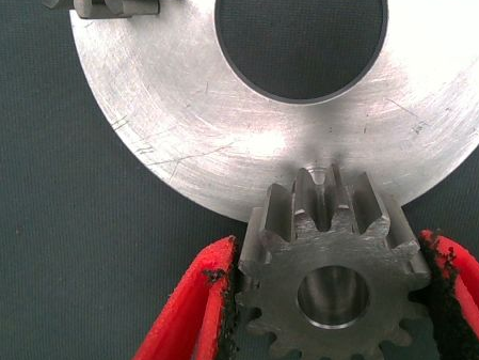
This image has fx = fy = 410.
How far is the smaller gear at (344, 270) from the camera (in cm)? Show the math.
True span: about 3.7 cm
Opposite edges: (240, 261), (428, 279)
Span in pixels = sqrt((428 - 240)^2 + (279 - 261)^2) = 189 px
Distance = focal length * true span / span in pixels = 410 * 3.7 / 189 = 8.0 cm
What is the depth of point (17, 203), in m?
0.15
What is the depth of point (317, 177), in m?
0.13
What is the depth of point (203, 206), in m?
0.14
